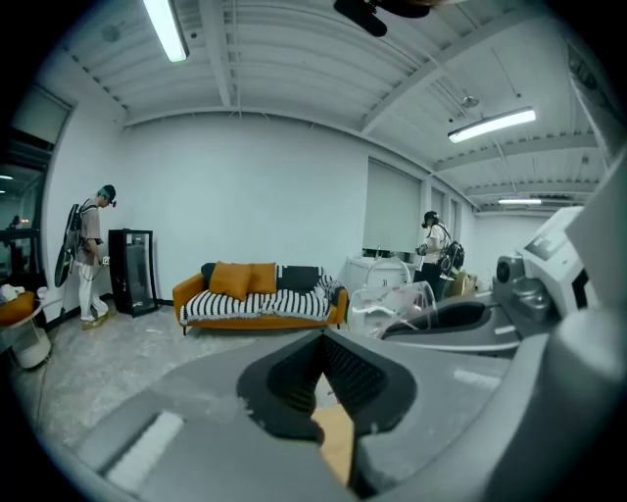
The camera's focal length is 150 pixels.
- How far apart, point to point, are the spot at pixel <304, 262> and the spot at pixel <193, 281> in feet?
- 4.3 feet.
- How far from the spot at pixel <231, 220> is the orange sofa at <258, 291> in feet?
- 3.0 feet.
